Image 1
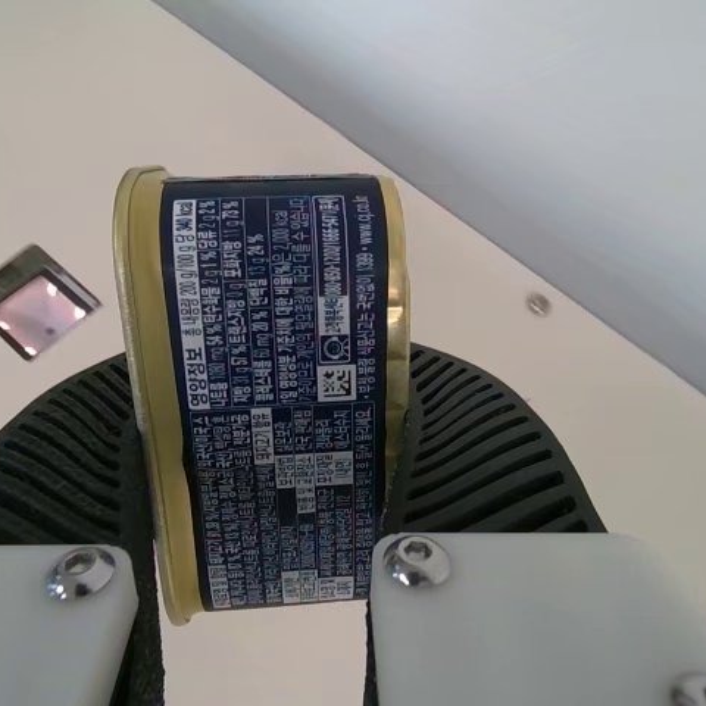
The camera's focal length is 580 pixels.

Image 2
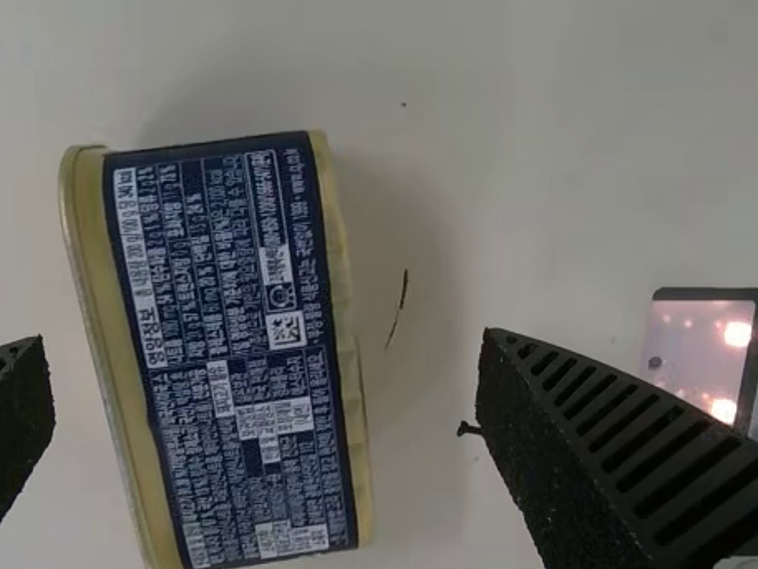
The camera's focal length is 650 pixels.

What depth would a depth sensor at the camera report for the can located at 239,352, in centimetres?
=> 12.7 cm
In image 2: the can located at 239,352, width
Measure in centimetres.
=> 5.0 cm
